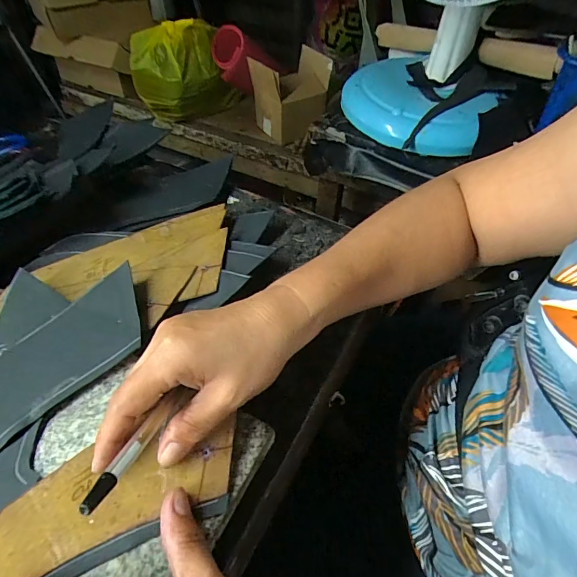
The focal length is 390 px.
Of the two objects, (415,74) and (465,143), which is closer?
(465,143)

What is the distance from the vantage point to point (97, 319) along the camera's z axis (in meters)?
0.30

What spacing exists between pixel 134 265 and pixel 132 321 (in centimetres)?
7.0

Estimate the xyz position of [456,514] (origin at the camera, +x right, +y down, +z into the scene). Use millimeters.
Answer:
(126, 170, 296)

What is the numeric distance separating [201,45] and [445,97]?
0.71m

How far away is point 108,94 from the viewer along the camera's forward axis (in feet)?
4.01

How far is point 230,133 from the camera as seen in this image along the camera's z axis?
104.3cm

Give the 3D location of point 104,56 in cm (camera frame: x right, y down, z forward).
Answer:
(-50.2, -63.2, 107.7)

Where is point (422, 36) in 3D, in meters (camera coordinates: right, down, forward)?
(0.266, -0.501, 0.785)

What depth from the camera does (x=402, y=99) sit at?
2.117 feet

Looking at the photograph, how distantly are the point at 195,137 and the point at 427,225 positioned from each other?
0.95 meters

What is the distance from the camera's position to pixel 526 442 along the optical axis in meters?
0.24

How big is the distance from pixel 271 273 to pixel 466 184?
0.18 meters

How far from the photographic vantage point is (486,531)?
26.0 cm

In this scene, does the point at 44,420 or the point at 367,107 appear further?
the point at 367,107

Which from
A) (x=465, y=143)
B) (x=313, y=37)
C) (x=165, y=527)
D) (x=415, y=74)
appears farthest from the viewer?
(x=313, y=37)

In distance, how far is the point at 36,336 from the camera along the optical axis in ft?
0.96

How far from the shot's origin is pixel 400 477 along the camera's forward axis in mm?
364

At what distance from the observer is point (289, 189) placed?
3.476 feet

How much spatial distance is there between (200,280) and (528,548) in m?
0.28

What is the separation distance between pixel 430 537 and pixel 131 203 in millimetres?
417

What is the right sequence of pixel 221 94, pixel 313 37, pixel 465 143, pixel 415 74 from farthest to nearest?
pixel 313 37 > pixel 221 94 > pixel 415 74 > pixel 465 143

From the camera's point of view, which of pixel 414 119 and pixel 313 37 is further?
pixel 313 37
